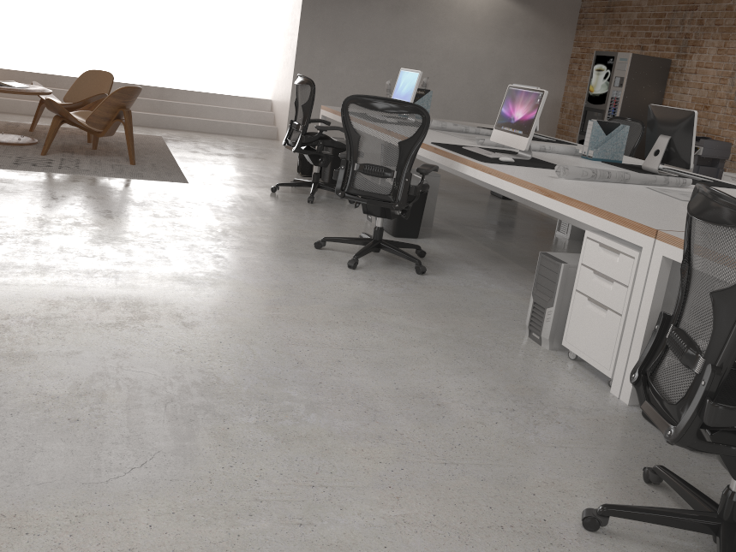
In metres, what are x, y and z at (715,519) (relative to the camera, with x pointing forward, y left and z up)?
(2.32, -1.02, -0.71)

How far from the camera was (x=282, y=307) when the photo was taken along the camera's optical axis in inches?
154

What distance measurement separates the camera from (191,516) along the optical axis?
2.15 m

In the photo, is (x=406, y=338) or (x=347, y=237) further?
(x=347, y=237)

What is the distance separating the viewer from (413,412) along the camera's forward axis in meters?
2.98

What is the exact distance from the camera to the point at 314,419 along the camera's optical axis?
280cm

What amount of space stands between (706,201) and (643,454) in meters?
1.19

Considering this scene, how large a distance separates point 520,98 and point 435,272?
52.7 inches

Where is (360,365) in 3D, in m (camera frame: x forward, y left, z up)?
(3.34, 0.03, -0.39)

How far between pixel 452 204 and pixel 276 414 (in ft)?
16.7

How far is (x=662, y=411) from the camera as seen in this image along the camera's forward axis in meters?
3.13

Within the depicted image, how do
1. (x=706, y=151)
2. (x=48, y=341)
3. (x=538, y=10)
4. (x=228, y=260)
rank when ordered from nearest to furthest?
(x=48, y=341) < (x=228, y=260) < (x=706, y=151) < (x=538, y=10)

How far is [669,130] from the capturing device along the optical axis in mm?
5478

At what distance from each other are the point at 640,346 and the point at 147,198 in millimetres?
3998

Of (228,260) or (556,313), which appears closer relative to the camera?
(556,313)

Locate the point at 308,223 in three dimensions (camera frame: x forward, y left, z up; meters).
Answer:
(5.85, 0.46, 0.41)

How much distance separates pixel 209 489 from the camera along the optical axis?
2.28m

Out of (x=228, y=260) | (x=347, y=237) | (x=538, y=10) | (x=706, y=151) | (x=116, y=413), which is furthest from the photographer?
(x=538, y=10)

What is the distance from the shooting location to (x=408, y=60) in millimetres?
10545

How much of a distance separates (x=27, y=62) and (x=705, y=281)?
1212 cm

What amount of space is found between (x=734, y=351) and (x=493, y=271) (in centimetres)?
328

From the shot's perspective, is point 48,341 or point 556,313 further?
point 556,313

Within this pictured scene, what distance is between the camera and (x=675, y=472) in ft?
9.30
